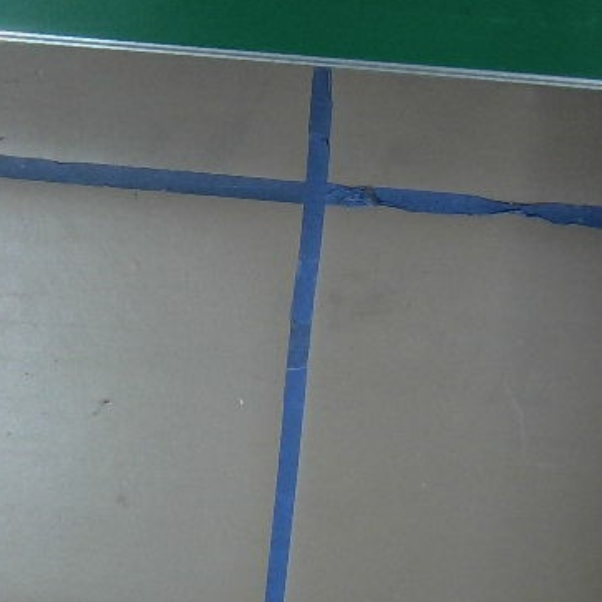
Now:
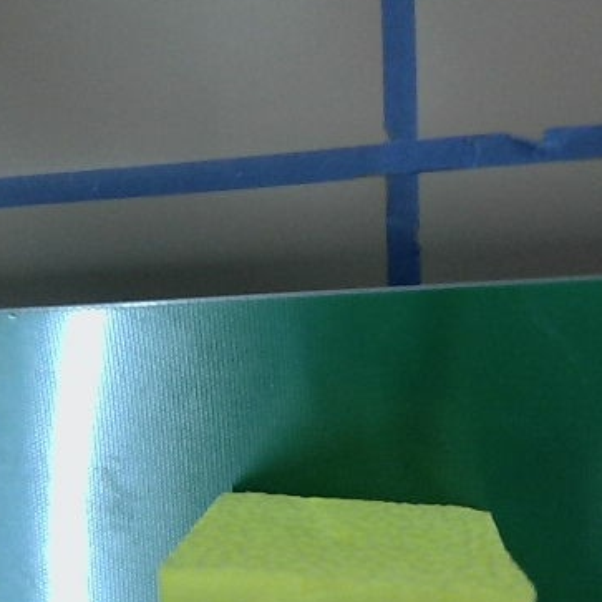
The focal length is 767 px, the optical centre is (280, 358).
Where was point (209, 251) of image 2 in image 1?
out of view
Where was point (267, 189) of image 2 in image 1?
out of view
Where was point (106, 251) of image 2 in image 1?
out of view
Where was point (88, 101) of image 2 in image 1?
out of view
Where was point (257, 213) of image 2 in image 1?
out of view
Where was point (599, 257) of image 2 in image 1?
out of view
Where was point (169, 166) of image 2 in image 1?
out of view
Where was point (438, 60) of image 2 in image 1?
out of view
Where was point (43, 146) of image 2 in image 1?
out of view
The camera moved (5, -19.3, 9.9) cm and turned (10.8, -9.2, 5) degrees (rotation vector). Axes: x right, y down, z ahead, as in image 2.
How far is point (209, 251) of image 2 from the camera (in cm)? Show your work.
Match in image 1: out of view, so can't triangulate
Depth by eye ≈ 25.4 cm
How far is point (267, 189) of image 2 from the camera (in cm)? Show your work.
Match in image 1: out of view, so can't triangulate
Depth by eye ≈ 24.9 cm
